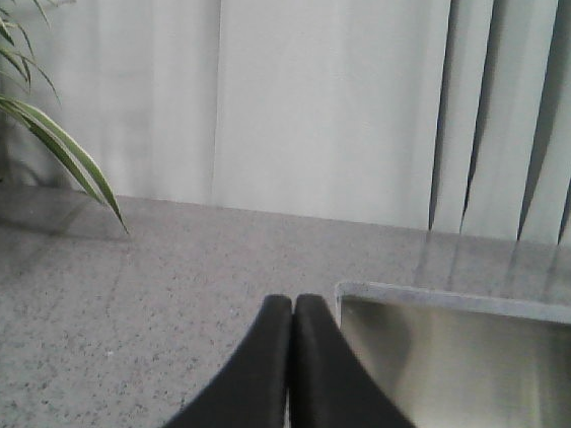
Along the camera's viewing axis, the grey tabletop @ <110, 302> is 40.7 cm out.
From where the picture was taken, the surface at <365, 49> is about 58.8 cm away.
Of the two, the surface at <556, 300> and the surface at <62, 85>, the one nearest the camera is the surface at <556, 300>.
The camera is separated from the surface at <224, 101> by 61.3 cm.
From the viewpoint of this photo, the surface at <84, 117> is 63.5 cm away.
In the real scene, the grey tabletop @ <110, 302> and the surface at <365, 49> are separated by 40.1 cm, point to point.
